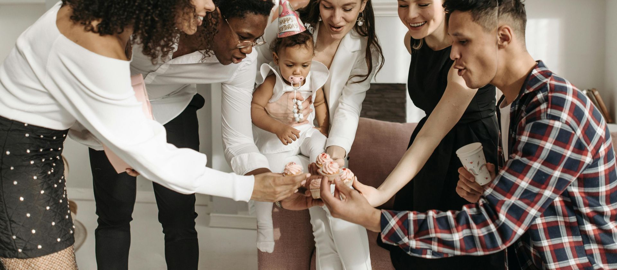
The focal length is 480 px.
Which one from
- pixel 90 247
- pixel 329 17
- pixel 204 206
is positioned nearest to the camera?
pixel 329 17

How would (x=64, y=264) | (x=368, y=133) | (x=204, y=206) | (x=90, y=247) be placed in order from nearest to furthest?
(x=64, y=264) < (x=368, y=133) < (x=90, y=247) < (x=204, y=206)

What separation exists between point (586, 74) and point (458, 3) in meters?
2.78

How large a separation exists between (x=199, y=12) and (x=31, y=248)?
29.5 inches

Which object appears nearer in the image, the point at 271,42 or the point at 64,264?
the point at 64,264

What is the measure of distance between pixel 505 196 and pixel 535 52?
2793 mm

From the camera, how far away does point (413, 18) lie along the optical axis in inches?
70.5

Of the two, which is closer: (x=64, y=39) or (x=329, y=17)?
(x=64, y=39)

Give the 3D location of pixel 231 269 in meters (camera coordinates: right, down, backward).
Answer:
(-0.44, 0.78, -2.79)

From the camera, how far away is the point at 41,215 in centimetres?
127

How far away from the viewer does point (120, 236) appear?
188cm

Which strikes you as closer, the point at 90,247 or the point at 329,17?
the point at 329,17

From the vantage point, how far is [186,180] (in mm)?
1278

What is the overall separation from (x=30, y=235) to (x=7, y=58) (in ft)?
1.49

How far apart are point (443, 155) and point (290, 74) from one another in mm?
691

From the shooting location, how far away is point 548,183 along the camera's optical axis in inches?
44.9

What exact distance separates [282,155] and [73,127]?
0.79 meters

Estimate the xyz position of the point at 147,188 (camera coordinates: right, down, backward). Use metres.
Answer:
(-1.26, 0.42, -3.78)

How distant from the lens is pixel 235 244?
10.3ft

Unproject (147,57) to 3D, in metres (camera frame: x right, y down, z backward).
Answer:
(-0.51, -0.24, -1.53)

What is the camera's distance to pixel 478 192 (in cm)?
153

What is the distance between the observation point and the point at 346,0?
1881mm

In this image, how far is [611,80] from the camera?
3.44 m
